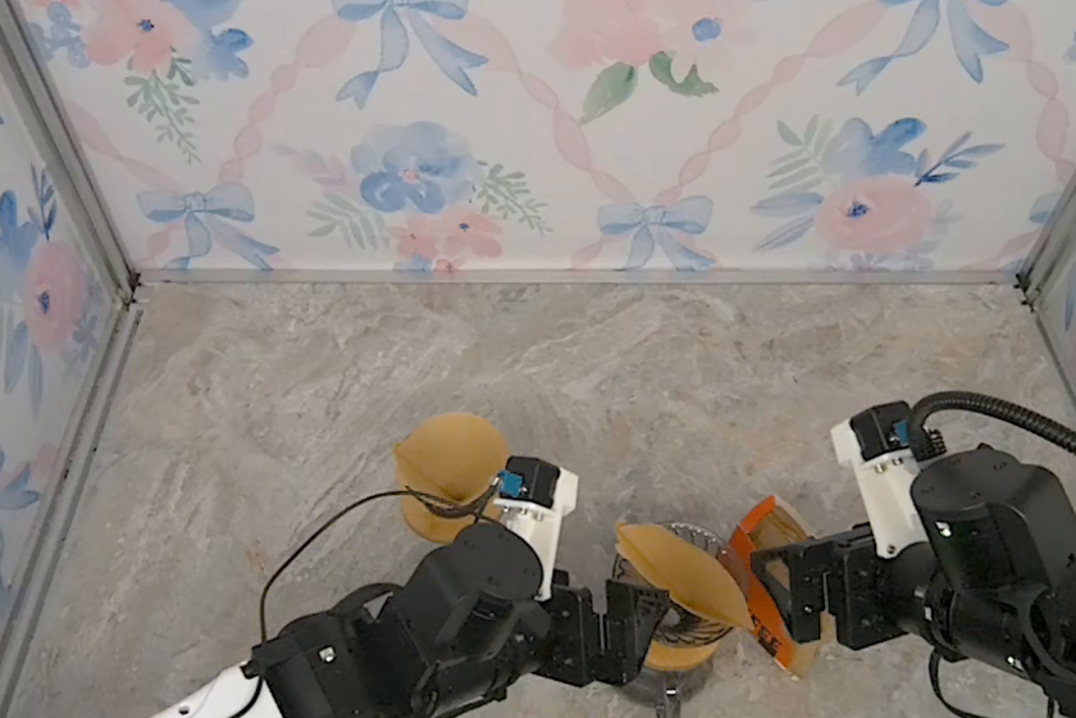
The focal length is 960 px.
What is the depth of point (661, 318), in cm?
121.3
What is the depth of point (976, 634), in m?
0.531
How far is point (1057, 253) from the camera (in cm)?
122.1
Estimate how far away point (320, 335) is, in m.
1.190
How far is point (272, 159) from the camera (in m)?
1.148
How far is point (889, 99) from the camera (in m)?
1.091
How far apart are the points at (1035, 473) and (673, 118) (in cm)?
71.8
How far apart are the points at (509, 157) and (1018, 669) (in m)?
0.823
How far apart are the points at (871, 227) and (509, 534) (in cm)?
85.8
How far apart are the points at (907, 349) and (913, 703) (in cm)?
45.9
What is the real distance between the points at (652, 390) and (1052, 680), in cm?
68.0
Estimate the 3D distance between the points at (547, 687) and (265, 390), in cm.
48.7
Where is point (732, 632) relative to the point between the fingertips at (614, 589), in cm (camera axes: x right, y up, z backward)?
9.6, -4.2, -3.2
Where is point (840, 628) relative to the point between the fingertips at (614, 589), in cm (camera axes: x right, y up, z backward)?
13.0, 0.3, 12.7
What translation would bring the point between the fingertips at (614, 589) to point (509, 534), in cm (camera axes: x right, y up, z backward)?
-7.7, 6.8, 15.8
